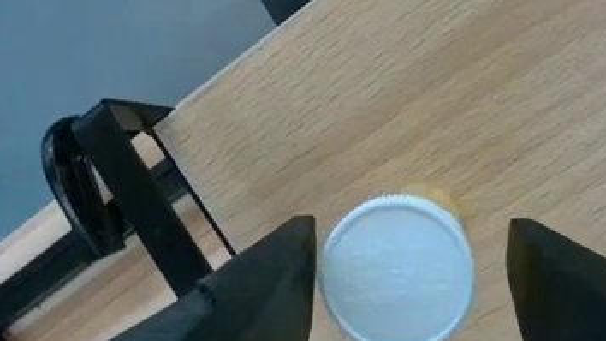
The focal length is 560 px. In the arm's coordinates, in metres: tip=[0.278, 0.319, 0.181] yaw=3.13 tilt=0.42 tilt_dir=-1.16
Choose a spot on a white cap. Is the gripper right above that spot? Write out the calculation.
White cap: pixel (401, 271)
Going straight down, the gripper lands at: (422, 245)
Offset right in the picture ~ -0.001 m
Offset up in the picture ~ 0.000 m
Picture right, in the arm's axes = (cos(yaw), sin(yaw)) = (cos(3.13), sin(3.13)) = (-1.000, 0.012)
Picture up, in the arm's axes = (-sin(yaw), cos(yaw)) = (-0.012, -1.000)
Move = offset right * picture right + offset up * picture up = -0.001 * (-1.000, 0.012) + 0.000 * (-0.012, -1.000) = (0.001, 0.000) m
Goal = tip + move = (0.278, 0.319) + (0.001, 0.000) = (0.279, 0.319) m
Length of the move = sqrt(0.001**2 + 0.000**2) = 0.001 m
Lined up (within 0.02 m)? 0.001 < 0.02, so yes
